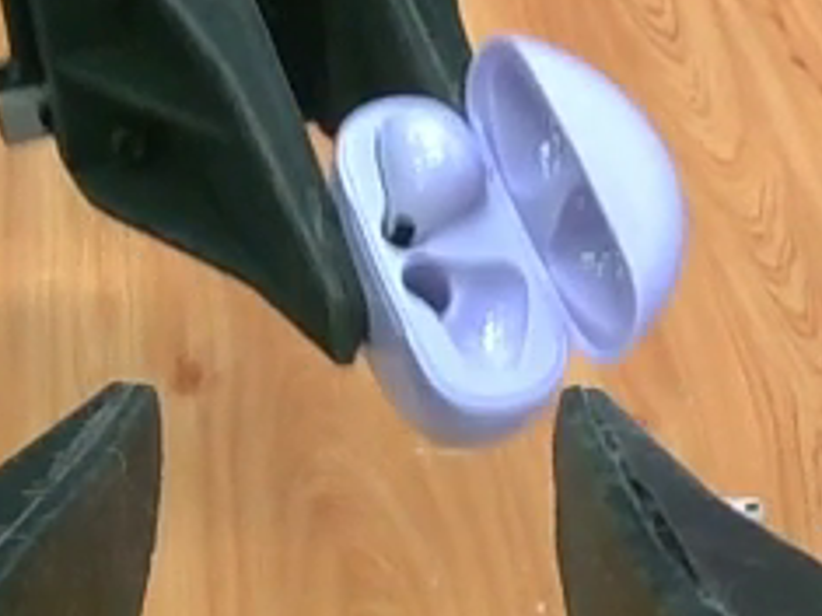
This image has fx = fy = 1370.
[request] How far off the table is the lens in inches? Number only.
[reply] 18.2
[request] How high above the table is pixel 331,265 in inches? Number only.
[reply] 12.2
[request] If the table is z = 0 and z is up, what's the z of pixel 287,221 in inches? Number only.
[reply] 12.2
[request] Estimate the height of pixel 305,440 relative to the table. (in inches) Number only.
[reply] 0.0
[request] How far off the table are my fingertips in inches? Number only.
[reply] 13.1
